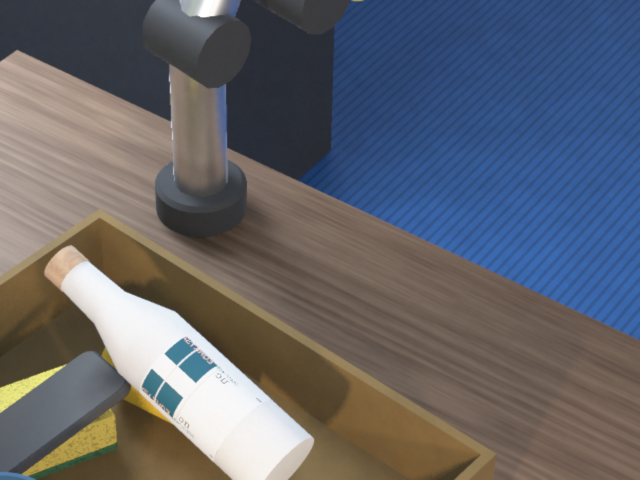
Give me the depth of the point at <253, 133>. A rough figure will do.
2.8 metres
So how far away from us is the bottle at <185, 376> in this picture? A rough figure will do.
1.3 metres
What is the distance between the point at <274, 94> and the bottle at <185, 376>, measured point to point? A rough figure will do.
1.5 metres
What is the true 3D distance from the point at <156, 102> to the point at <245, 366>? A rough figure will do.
1.2 metres
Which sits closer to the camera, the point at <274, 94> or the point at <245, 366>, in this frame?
the point at <245, 366>
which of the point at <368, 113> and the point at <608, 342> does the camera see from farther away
the point at <368, 113>
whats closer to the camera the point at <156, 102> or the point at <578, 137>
the point at <156, 102>
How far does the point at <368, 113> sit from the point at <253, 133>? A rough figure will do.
0.4 metres
